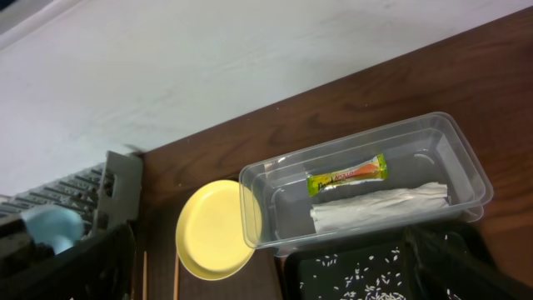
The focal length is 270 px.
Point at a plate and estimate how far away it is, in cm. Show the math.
Location: (215, 253)
Endpoints: (201, 188), (222, 279)
Span in the image = sqrt((222 - 201)^2 + (279 - 188)^2) = 93 px
Actual span ≈ 18.3 cm
Distance from the camera = focal length * actual span / span in the image = 270 * 18.3 / 93 = 53.1 cm
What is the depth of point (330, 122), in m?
0.540
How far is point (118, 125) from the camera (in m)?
0.608
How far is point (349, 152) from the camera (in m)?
0.453
